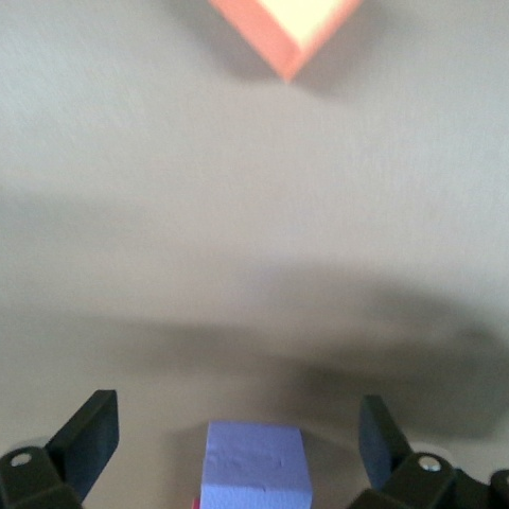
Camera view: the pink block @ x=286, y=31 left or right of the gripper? The answer is right.
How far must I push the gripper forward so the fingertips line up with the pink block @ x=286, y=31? Around 0.023 metres forward.
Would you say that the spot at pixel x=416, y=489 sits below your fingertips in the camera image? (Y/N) Y.
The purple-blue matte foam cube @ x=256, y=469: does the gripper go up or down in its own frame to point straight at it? It's down.
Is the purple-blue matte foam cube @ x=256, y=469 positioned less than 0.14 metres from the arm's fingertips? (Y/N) Y
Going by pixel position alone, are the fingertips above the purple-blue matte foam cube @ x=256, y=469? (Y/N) Y.
